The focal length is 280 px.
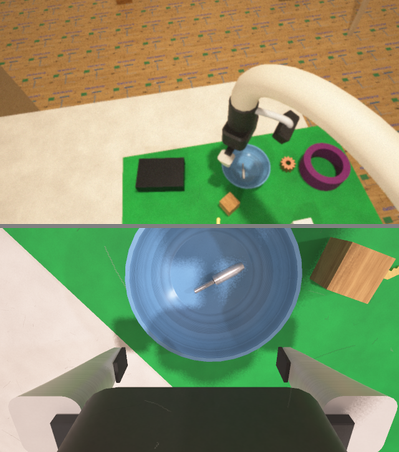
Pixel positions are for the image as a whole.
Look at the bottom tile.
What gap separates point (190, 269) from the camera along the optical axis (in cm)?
22.0

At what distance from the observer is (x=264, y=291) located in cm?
22.0

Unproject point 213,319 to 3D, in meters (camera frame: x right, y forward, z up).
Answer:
(0.012, 0.235, 0.018)

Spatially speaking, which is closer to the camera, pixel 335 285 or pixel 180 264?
pixel 335 285

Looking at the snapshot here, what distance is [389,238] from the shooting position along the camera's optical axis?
0.215 meters

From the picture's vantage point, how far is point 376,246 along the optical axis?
0.713 feet

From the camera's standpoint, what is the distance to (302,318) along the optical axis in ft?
0.796

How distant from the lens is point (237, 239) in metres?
0.210

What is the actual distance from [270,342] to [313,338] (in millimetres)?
39

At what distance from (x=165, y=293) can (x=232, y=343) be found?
67 millimetres

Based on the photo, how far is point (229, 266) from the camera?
0.219m

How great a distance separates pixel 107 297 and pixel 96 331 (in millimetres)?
36

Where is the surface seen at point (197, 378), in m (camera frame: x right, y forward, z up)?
(-0.002, 0.269, -0.037)

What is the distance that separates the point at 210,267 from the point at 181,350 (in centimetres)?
6.9

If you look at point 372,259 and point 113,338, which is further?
point 113,338

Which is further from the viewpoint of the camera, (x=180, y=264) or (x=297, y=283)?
(x=180, y=264)

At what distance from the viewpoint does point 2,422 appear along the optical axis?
11.56 inches
